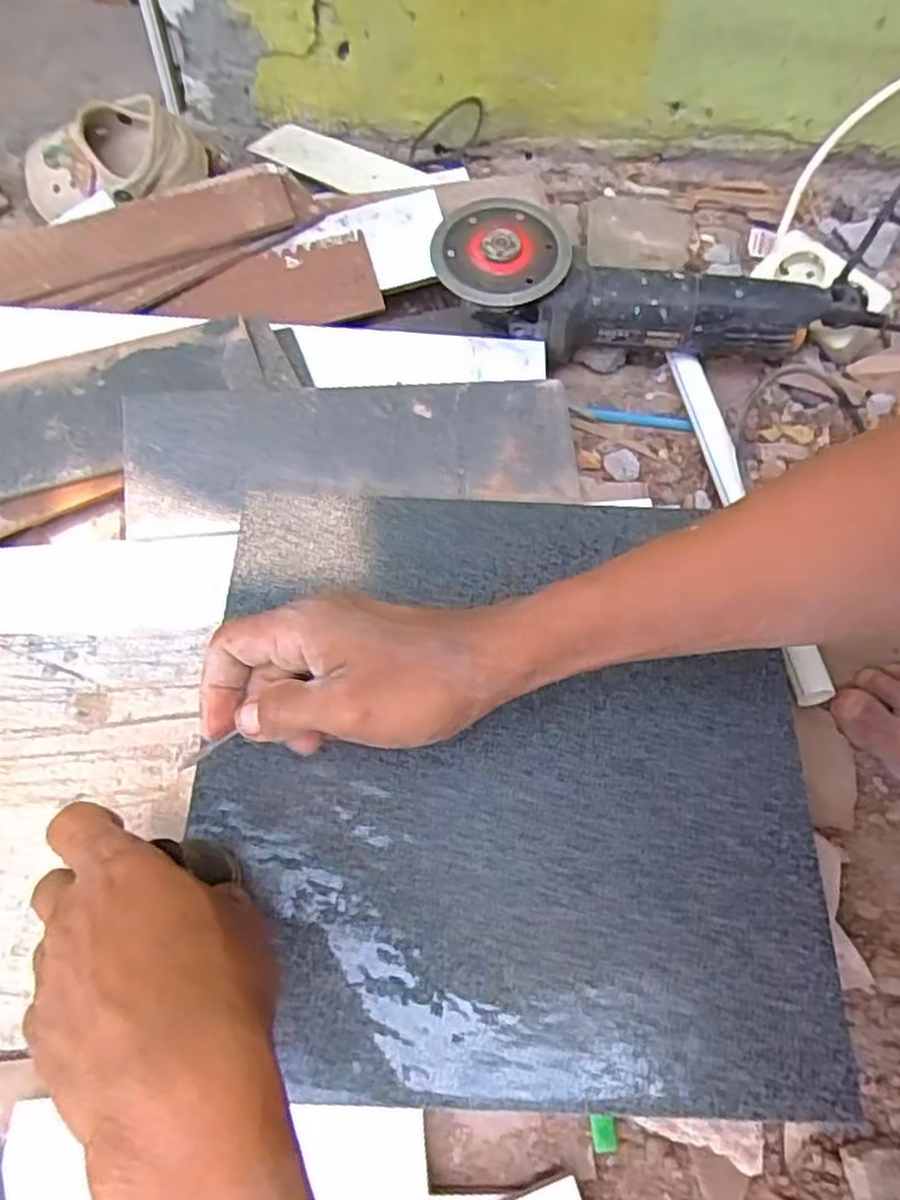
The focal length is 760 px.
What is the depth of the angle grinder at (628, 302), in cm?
57.7
